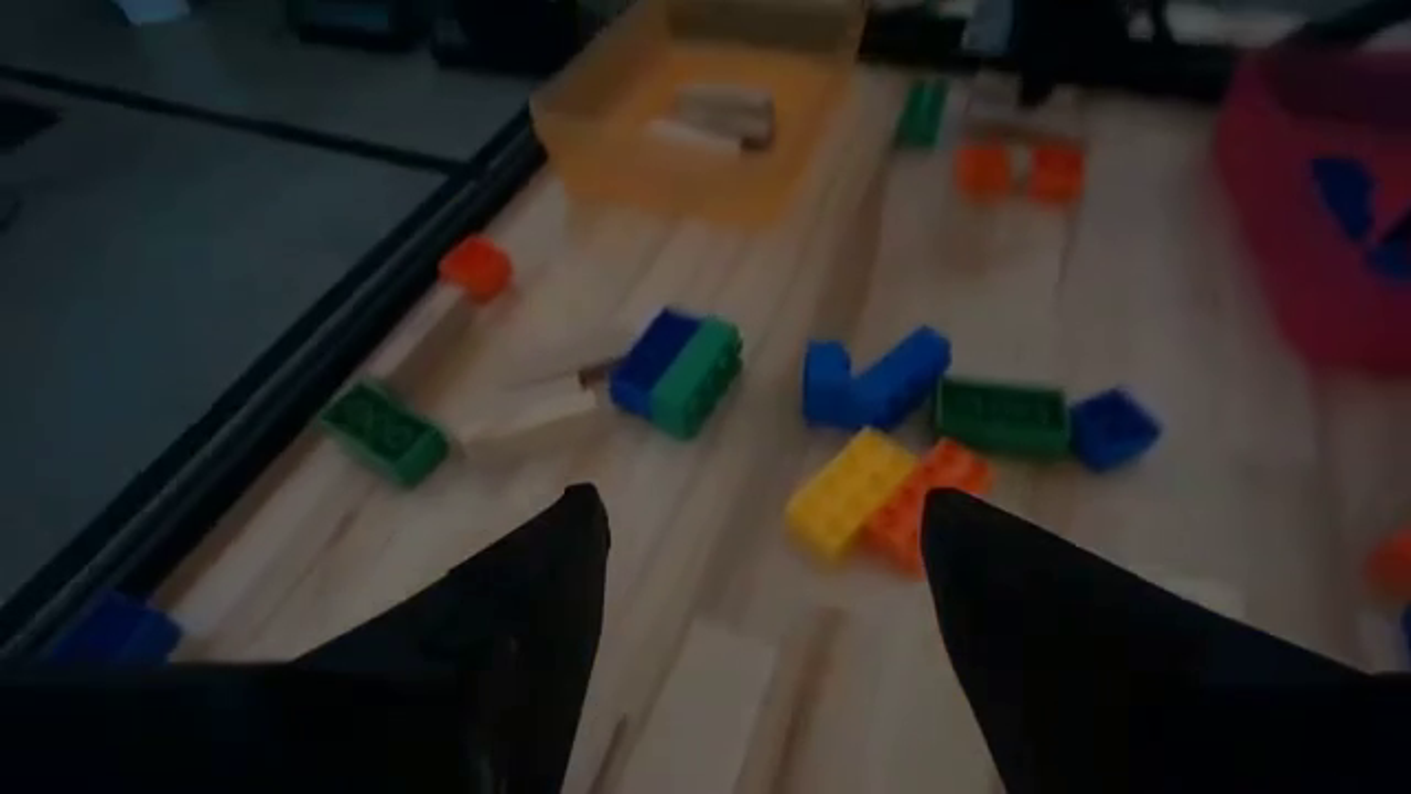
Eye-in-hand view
From the camera's viewpoint, would 'go left of the yellow brick near x=841, y=497' be a good hint for finding the green brick near x=384, y=433?
1. yes
2. no
Answer: 1
Which direction should a lid resting on the green brick near x=384, y=433 be shifted in the image to cover the yellow brick near x=841, y=497 instead, left or right?
1. right
2. left
Answer: 1
